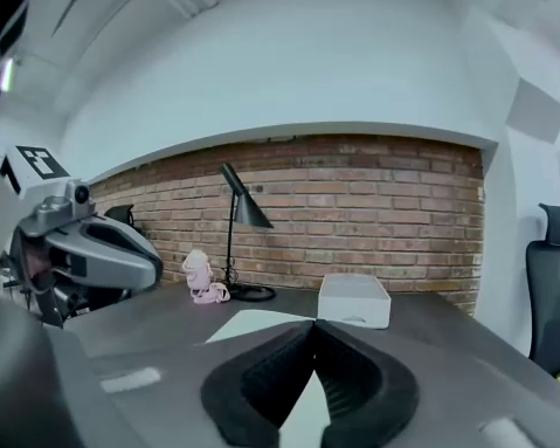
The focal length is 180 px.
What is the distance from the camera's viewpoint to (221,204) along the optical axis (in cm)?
89.8

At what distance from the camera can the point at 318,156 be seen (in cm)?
74.5

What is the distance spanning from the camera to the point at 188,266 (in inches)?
28.13

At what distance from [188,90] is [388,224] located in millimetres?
1257

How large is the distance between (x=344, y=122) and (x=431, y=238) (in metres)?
0.606

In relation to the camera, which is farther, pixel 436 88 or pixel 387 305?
pixel 436 88

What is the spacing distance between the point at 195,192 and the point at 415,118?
109.3cm

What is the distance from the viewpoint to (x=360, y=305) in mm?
411

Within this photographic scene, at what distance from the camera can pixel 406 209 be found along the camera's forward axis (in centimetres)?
62.0

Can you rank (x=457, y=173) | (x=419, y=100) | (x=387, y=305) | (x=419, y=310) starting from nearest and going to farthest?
(x=387, y=305) → (x=419, y=310) → (x=419, y=100) → (x=457, y=173)

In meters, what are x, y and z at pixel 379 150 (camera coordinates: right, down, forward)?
(0.420, -0.329, 0.659)

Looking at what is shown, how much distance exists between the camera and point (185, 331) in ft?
1.374

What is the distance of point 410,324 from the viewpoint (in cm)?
37.7

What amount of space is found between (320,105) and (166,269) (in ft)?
3.982

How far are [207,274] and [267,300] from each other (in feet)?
0.943

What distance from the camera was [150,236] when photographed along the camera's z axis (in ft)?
3.559

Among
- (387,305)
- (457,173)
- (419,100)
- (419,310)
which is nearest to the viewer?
(387,305)

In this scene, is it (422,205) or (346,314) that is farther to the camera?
(422,205)

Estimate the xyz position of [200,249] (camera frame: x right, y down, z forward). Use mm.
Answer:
(-433, 135, 938)

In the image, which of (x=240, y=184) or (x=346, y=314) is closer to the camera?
(x=346, y=314)

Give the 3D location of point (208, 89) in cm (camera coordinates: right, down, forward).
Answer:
(-39.6, -69.7, 79.9)

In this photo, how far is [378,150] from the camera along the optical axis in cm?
66.1

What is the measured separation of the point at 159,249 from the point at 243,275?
2.078 feet
